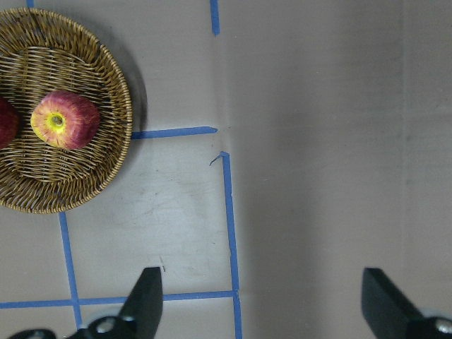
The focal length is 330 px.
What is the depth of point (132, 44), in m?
0.425
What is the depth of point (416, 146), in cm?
43.8
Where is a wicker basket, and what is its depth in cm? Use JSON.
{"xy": [42, 180], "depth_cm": 45.3}
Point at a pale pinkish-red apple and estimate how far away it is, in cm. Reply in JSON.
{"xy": [66, 119], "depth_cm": 37.4}
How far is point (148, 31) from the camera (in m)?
0.422
